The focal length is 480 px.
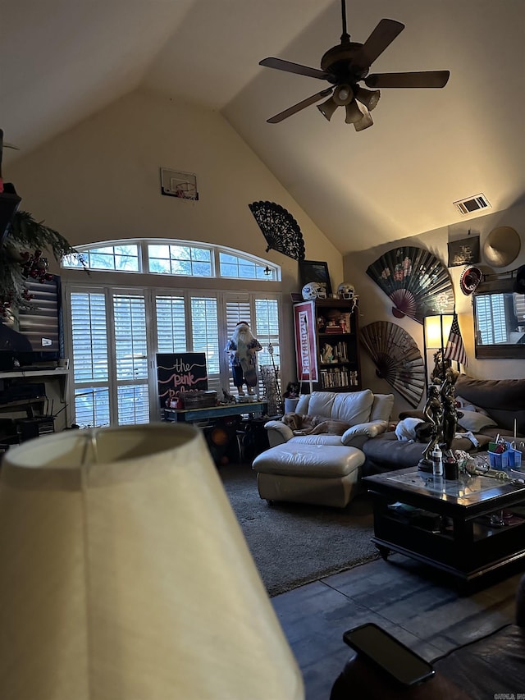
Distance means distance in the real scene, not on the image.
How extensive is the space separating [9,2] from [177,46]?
265 centimetres

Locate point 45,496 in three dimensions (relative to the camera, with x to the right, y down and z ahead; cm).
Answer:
(-18, 12, 40)

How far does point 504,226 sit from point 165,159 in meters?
3.77

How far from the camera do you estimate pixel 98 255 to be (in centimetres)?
520

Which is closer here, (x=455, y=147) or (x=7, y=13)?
(x=7, y=13)

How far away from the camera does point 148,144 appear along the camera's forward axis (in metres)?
5.43

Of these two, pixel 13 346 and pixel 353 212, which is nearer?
pixel 13 346

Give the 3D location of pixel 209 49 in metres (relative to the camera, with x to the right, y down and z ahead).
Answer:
(-0.50, -2.85, 4.55)

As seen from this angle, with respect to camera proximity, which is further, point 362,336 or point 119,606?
point 362,336

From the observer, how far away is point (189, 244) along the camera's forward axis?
5816 millimetres

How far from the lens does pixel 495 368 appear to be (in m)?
5.00

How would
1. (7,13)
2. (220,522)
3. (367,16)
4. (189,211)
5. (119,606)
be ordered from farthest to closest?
1. (189,211)
2. (367,16)
3. (7,13)
4. (220,522)
5. (119,606)

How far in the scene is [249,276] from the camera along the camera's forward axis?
6285 mm

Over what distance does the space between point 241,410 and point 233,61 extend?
3.67 m

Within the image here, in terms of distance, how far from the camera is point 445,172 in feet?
16.1

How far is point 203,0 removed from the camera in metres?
3.80

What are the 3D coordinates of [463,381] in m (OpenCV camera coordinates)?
(1.99, 0.31, 4.75)

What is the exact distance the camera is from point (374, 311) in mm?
6484

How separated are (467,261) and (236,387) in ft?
10.1

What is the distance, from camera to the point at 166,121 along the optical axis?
5.54 metres

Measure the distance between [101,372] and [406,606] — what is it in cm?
381

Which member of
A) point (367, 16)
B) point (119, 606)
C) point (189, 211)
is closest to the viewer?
point (119, 606)

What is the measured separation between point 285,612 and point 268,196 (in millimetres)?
5166
